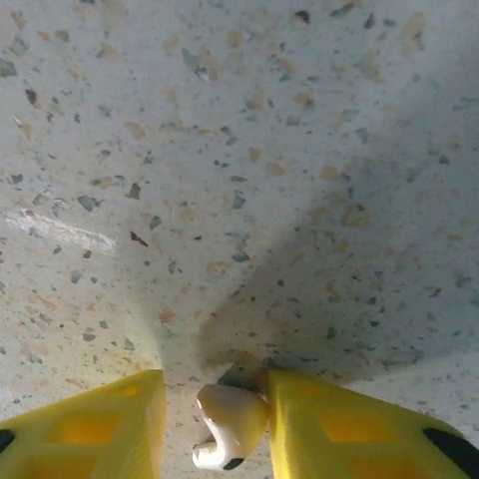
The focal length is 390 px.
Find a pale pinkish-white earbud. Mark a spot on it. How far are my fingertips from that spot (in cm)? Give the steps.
Where the fingertips would meet: at (214, 388), depth ≈ 9.3 cm
Pale pinkish-white earbud: at (230, 427), depth ≈ 8.2 cm
Ahead = object depth - fingertip depth = 8.2 - 9.3 = -1.1 cm
Right of the fingertips ≈ 0.3 cm
Down from the fingertips ≈ 0.4 cm
Total distance = √(ahead² + right² + down²) = √((-1.1)² + 0.3² + 0.4²) = 1.2 cm
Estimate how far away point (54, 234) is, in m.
0.081
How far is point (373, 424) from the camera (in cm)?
6.7
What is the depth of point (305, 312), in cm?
8.2
